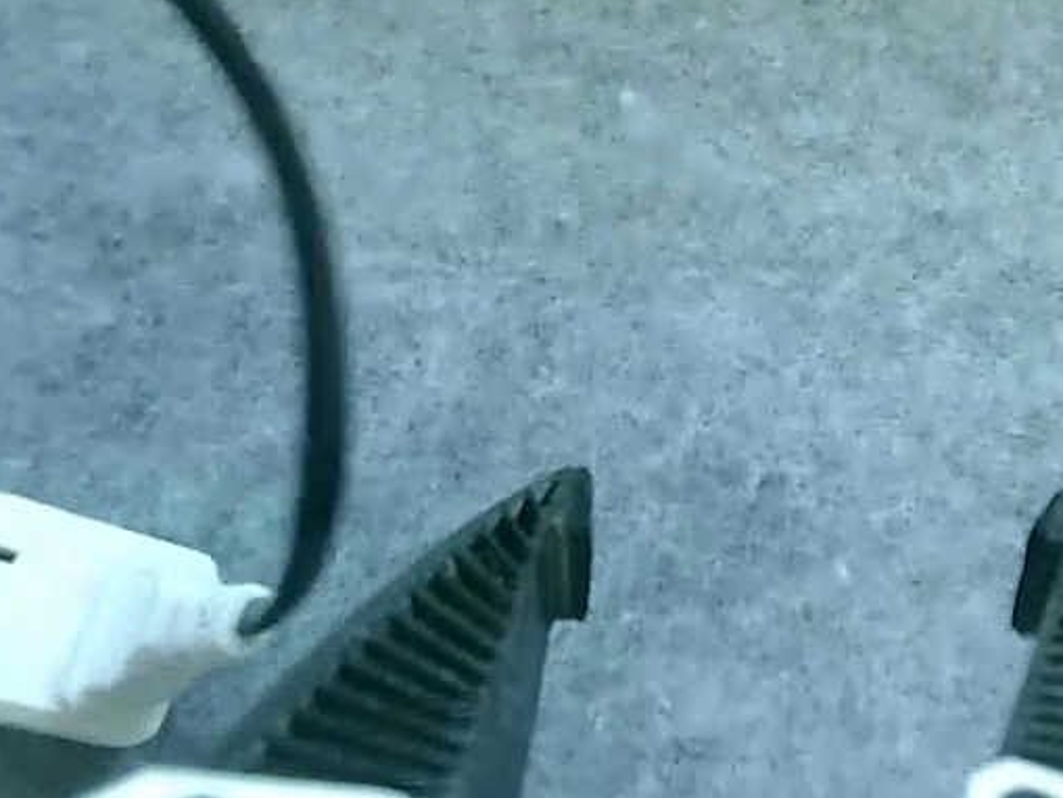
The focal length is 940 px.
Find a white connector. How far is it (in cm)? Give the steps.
Location: (99, 617)
Edges: (72, 739), (125, 530)
Size in pixels = √((125 − 72)² + (739 − 530)²) = 216 px
Actual size ≈ 3.0 cm
Depth = focal length × actual size ÷ size in pixels = 940 × 3.0 ÷ 216 = 13.1 cm
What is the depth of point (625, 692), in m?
0.155
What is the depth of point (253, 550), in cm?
16.4
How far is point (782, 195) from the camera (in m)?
0.199
